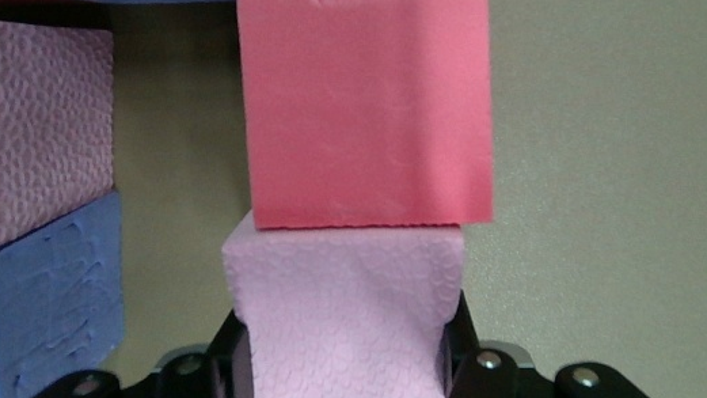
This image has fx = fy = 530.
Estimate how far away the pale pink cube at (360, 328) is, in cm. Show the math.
Actual size: about 5.0 cm
Opposite edges: (247, 328), (444, 328)
Apparent size = 444 - 247 = 197 px
Distance = focal length * actual size / apparent size = 530 * 5.0 / 197 = 13.5 cm
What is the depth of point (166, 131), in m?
0.189
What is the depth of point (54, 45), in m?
0.155
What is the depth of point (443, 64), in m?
0.125
